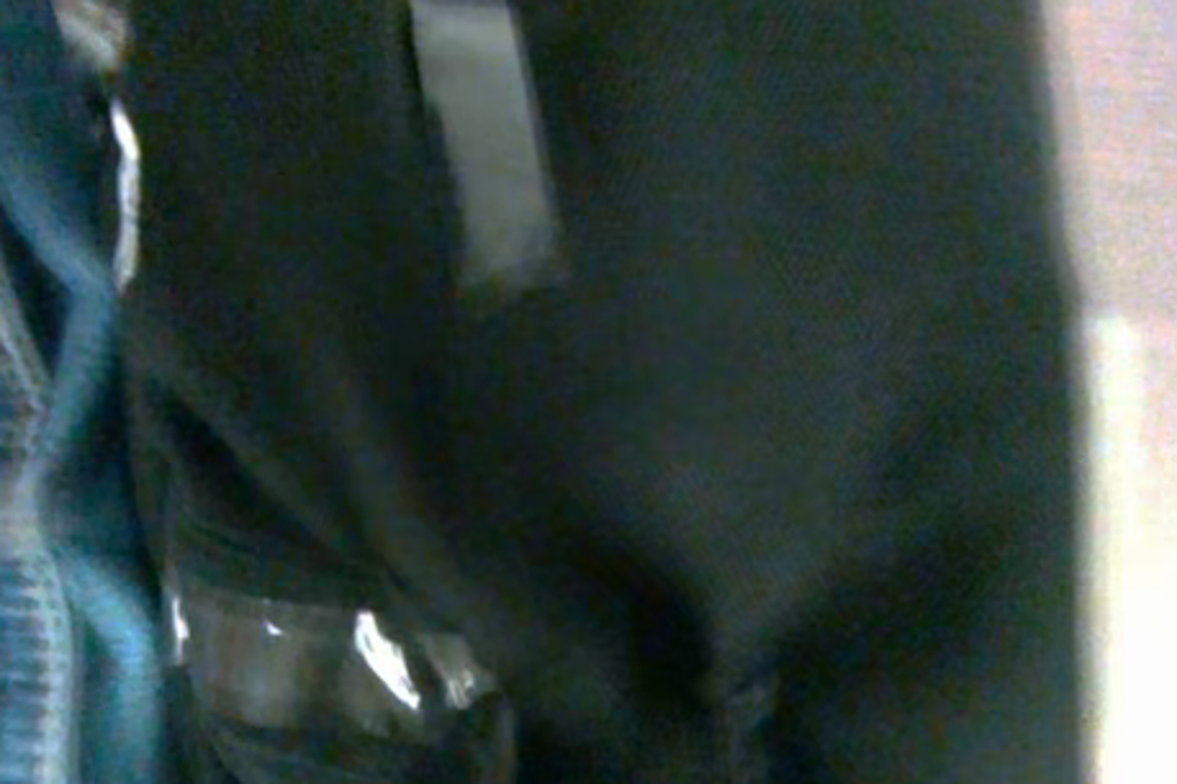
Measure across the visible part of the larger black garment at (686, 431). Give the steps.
True size ≈ 15.8 cm
Edge pixels: (140, 431), (1072, 431)
Size in pixels = 1072 - 140 = 932 px
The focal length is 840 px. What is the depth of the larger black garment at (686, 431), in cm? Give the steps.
Depth = focal length · true size / size in pixels = 840 · 15.8 / 932 = 14.2 cm
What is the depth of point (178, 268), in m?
0.124
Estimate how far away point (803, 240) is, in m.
0.138
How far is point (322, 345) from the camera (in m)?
0.130
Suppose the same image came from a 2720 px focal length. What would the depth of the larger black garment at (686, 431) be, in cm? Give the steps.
Depth = focal length · true size / size in pixels = 2720 · 15.8 / 932 = 46.1 cm
